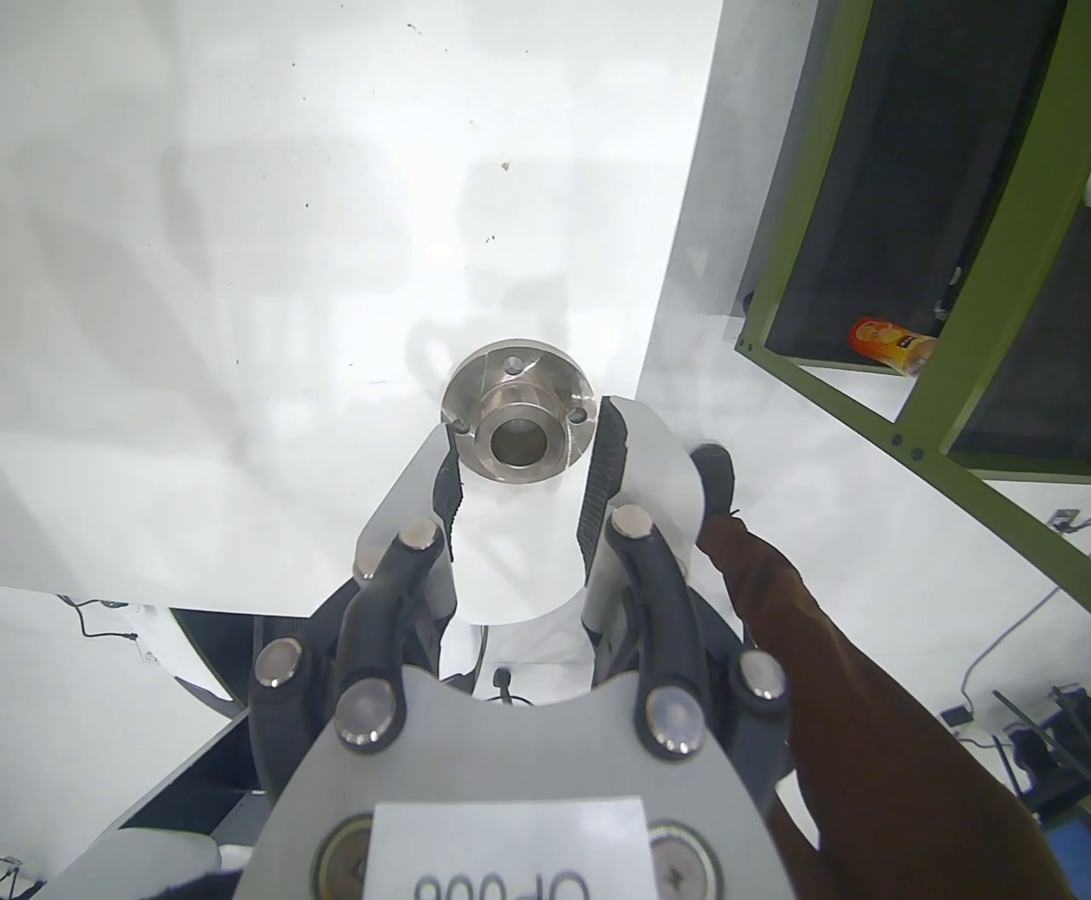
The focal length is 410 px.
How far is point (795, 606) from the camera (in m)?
0.63
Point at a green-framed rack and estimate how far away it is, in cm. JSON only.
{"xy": [860, 221], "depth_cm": 56.1}
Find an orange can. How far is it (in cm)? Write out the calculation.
Location: (889, 343)
Endpoints: (883, 364), (897, 324)
Size in pixels = √((897 − 883)² + (364 − 324)²) = 42 px
Real size ≈ 6.4 cm
Depth = focal length × real size / size in pixels = 410 × 6.4 / 42 = 62.5 cm
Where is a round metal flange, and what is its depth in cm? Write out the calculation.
Location: (516, 412)
Endpoints: (489, 345), (551, 477)
Size in pixels = √((551 − 489)² + (477 − 345)²) = 146 px
Real size ≈ 4.9 cm
Depth = focal length × real size / size in pixels = 410 × 4.9 / 146 = 13.8 cm
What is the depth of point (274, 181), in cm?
11.4
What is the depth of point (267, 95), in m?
0.10
